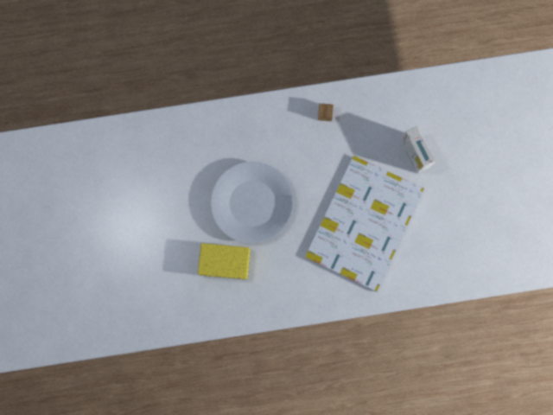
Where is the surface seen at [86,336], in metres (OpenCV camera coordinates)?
(-0.396, 0.270, 1.369)

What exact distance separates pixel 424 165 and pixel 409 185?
7.0 cm

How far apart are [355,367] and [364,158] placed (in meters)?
0.82

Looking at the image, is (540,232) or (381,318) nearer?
(540,232)

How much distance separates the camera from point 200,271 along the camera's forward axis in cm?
135.5

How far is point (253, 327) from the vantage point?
136.7cm

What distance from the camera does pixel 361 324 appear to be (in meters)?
2.01

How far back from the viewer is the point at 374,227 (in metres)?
1.39

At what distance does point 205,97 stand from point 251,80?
0.527 feet

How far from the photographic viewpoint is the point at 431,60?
2133 mm

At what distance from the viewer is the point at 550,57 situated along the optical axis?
4.743 feet

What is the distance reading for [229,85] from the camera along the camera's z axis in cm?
213.1

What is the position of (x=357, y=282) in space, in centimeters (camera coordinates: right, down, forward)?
(17.0, 15.7, 137.7)

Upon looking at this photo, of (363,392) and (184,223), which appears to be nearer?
(184,223)

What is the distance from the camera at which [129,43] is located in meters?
2.16

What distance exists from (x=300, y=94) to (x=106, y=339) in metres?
0.67
